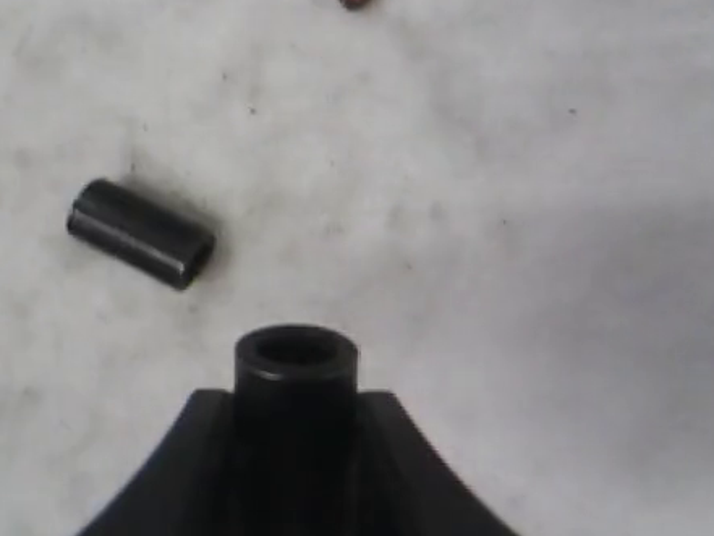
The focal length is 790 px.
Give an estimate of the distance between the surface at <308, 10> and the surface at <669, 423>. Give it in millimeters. Close to 130 millimeters.
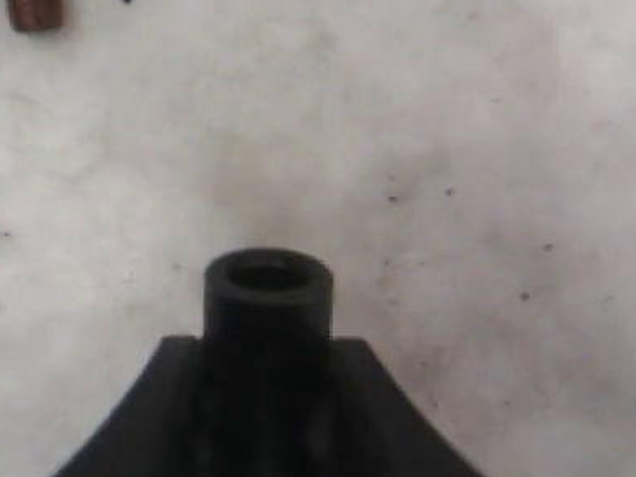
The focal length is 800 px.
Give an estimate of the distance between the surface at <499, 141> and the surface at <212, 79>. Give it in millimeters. Close to 60 millimeters.
